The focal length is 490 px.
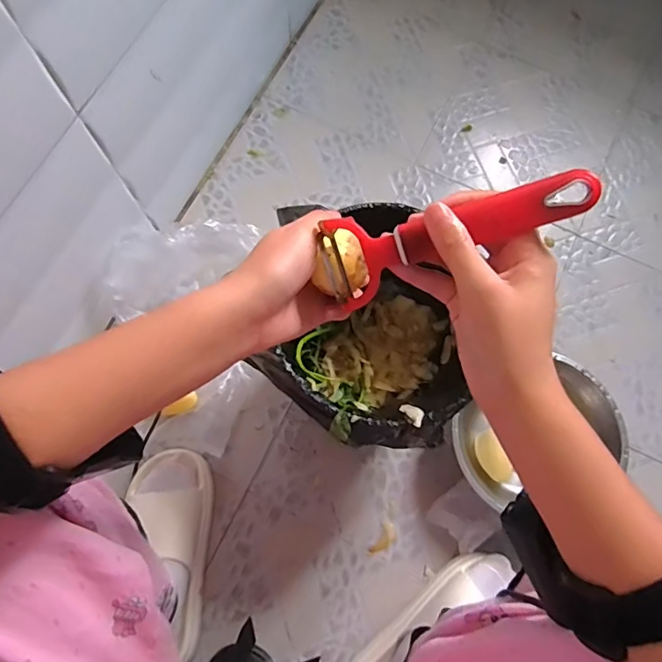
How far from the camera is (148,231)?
2.284 feet

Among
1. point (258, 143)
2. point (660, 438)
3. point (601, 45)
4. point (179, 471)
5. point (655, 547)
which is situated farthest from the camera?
point (601, 45)

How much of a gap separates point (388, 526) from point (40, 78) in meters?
0.65

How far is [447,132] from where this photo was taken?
873mm

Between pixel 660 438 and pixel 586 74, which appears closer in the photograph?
pixel 660 438

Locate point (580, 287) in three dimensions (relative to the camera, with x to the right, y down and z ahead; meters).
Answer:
(0.406, -0.071, 0.795)

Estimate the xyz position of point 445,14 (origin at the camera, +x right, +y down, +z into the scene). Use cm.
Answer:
(22.0, -60.9, 94.2)

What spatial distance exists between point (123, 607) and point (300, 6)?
37.16 inches

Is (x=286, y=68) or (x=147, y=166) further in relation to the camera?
(x=286, y=68)

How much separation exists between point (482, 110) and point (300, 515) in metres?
0.76

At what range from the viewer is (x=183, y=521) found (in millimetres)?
628

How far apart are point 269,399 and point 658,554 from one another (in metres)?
0.56

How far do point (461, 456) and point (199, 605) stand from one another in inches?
15.35

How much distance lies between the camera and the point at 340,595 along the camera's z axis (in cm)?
65.4

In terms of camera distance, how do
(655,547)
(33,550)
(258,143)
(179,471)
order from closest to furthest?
1. (655,547)
2. (33,550)
3. (179,471)
4. (258,143)

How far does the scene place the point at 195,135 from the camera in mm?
742

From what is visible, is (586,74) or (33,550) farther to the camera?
(586,74)

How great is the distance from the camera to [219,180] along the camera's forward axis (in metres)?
0.82

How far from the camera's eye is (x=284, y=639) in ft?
2.08

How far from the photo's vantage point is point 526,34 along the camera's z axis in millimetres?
926

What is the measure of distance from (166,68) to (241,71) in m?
0.20

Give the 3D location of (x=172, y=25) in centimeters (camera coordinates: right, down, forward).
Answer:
(-18.9, -36.4, 58.4)

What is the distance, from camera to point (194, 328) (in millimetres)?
278
